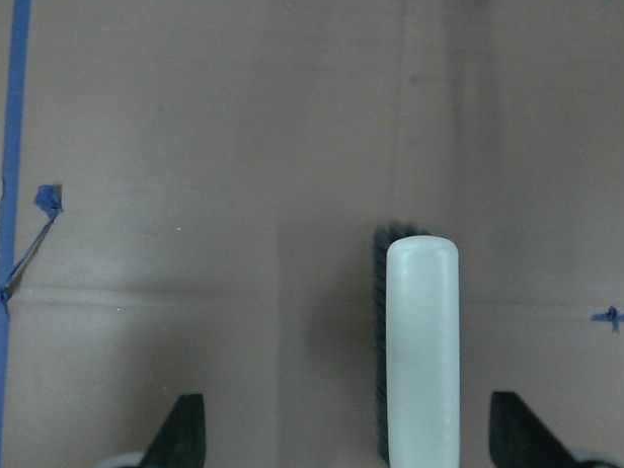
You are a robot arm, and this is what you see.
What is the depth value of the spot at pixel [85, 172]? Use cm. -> 28.0 centimetres from the camera.
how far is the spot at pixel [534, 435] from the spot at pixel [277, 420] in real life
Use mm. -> Straight line: 194 millimetres.
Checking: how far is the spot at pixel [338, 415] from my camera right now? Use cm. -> About 28.8 centimetres.
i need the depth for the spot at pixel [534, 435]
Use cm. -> It's 11.8 centimetres away.
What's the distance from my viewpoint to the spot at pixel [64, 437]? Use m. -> Around 0.274 metres.
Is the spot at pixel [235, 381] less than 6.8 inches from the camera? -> no
